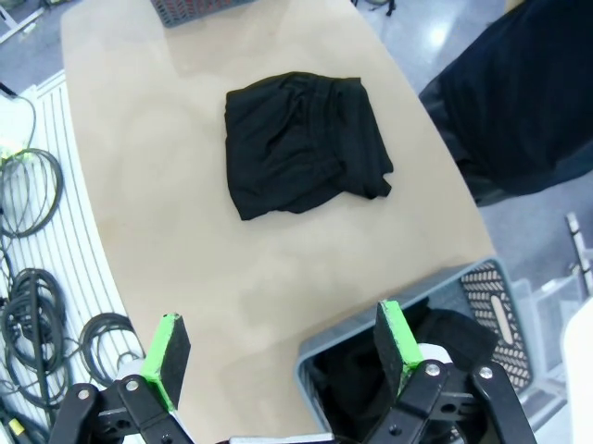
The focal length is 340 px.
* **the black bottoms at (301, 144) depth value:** 0.482 m
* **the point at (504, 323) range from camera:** 0.416 m
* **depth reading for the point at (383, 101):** 0.543 m
